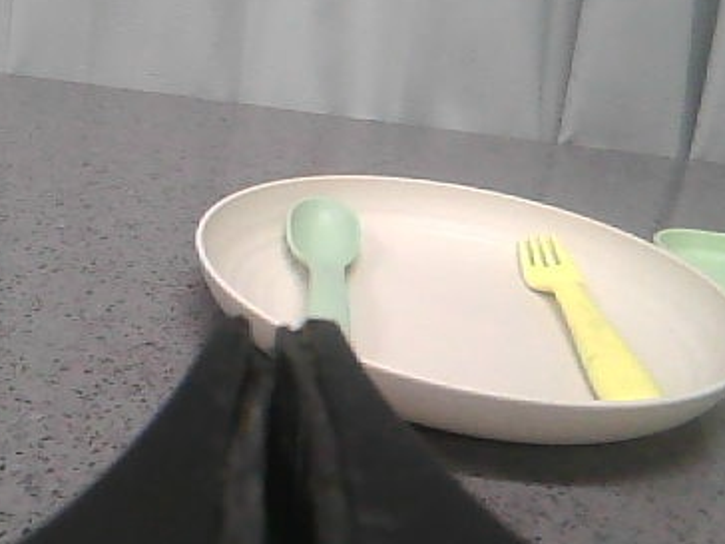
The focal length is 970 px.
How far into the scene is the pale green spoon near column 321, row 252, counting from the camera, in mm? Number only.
443
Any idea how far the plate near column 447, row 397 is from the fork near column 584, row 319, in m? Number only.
0.127
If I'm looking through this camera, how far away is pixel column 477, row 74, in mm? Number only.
771
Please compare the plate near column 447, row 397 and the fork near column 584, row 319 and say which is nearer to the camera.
plate
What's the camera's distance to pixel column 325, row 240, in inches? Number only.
17.8
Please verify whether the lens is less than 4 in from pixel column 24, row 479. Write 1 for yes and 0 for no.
0
